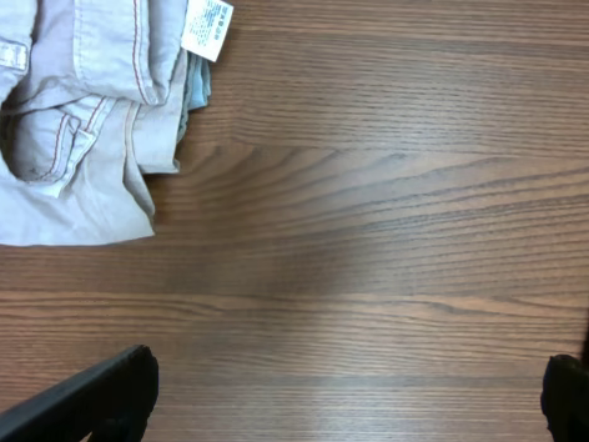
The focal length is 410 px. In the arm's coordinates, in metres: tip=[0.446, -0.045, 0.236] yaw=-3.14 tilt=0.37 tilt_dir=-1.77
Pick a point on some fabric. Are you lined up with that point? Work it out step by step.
Fabric: at (70, 68)
Where the gripper would land: (328, 239)
Offset right in the image ≈ -0.145 m
Offset up in the image ≈ 0.106 m
Image right, in the arm's axes = (cos(yaw), sin(yaw)) = (cos(-3.14), sin(-3.14)) = (-1.000, -0.002)
Image up, in the arm's axes = (-sin(yaw), cos(yaw)) = (0.002, -1.000)
Move = offset right · image right + offset up · image up = -0.145 · (-1.000, -0.002) + 0.106 · (0.002, -1.000) = (0.145, -0.106) m
Goal = tip + move = (0.446, -0.045) + (0.145, -0.106) = (0.591, -0.151) m
Distance to move = √(0.145² + (-0.106)²) = 0.180 m
Lined up (within 0.02 m)? 0.180 ≥ 0.02, so no
